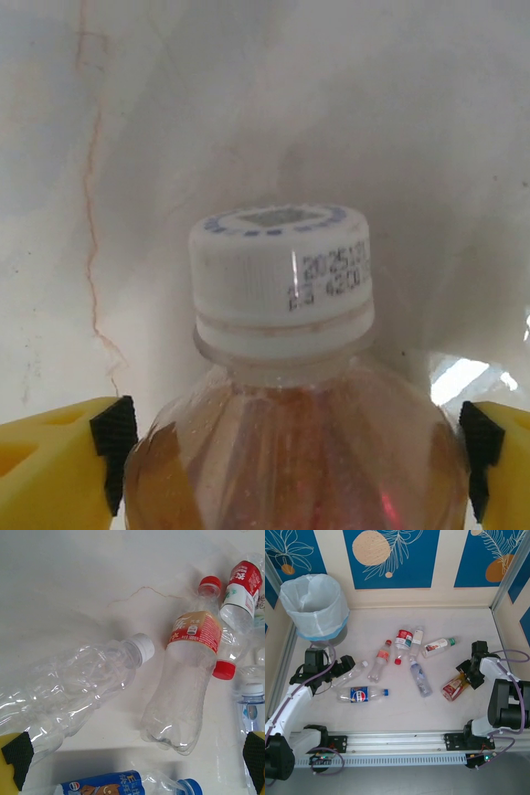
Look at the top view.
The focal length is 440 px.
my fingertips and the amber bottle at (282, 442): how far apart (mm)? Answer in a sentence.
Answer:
The fingertips are 23 mm from the amber bottle at (282, 442).
